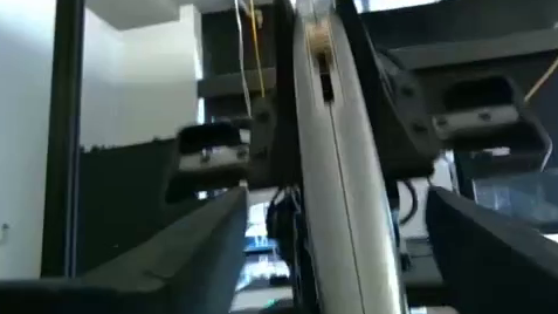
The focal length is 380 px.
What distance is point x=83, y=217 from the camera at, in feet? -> 9.1 feet
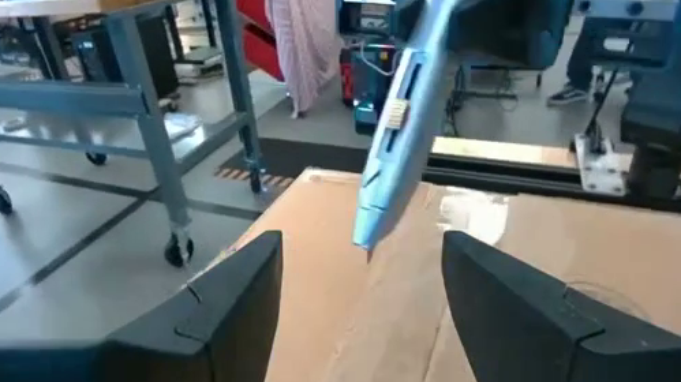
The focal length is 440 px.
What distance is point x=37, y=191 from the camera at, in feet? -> 7.7 feet
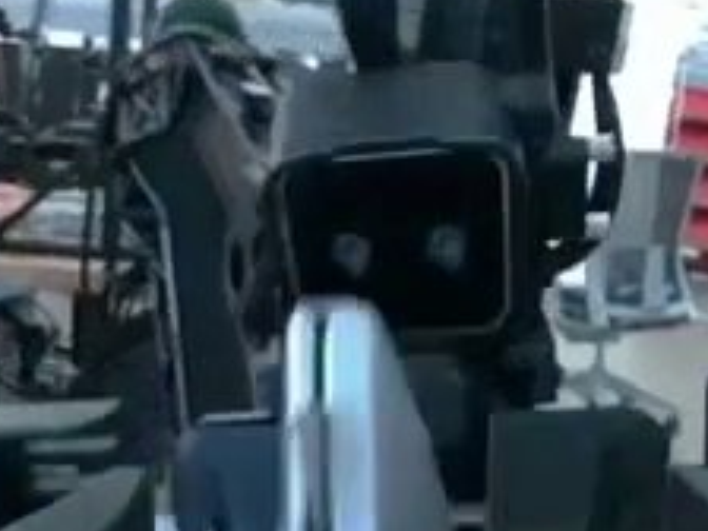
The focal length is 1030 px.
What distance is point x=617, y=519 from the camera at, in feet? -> 0.6 feet
